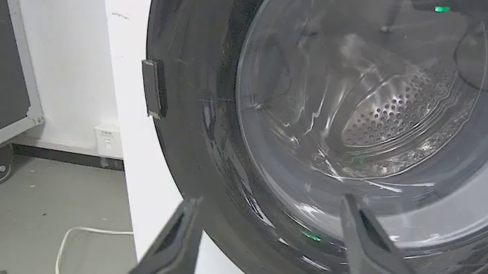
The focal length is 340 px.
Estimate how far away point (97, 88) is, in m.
1.017
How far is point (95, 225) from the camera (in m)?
0.897
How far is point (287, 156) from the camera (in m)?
0.452
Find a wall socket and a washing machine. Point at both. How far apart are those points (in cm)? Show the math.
Wall socket: pixel (106, 130), depth ≈ 106.1 cm
Washing machine: pixel (481, 83), depth ≈ 37.8 cm
Offset across the image ≈ 76.6 cm
Depth offset = 106.1 − 37.8 = 68.3 cm
Total distance = √(offset across the image² + depth offset²) = √(76.6² + 68.3²) = 102.6 cm
